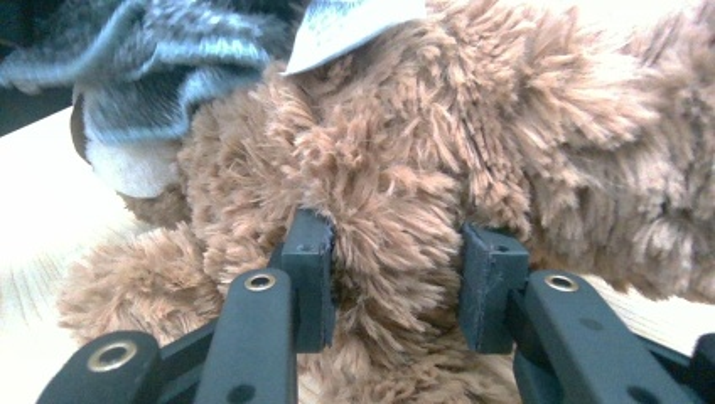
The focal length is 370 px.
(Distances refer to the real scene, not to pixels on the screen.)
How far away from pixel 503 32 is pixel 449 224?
0.144 ft

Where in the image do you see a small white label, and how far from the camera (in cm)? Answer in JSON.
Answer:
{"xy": [346, 21], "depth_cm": 8.5}

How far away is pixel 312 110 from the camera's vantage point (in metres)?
0.09

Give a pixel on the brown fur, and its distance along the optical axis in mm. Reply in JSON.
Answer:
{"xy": [405, 169], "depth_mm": 84}

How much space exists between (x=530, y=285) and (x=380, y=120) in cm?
4.7

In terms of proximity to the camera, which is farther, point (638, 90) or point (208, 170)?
point (208, 170)

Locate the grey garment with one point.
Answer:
(159,58)

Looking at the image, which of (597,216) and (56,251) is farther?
(56,251)

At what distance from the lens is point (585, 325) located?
60 millimetres

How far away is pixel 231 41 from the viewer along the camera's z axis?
98 millimetres

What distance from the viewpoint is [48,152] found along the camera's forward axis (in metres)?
0.35

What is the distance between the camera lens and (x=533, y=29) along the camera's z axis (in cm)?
7.9

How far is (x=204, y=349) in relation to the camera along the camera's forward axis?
6.7 centimetres

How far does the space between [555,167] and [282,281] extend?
2.41 inches

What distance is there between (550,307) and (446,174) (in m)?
0.03

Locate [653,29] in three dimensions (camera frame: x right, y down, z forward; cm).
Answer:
(6.1, -3.6, 7.5)

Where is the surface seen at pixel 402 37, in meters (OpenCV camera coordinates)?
(0.010, -0.037, 0.083)

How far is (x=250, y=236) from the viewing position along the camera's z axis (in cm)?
10.2

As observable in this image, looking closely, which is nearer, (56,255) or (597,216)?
(597,216)

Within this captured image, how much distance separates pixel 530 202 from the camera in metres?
0.08
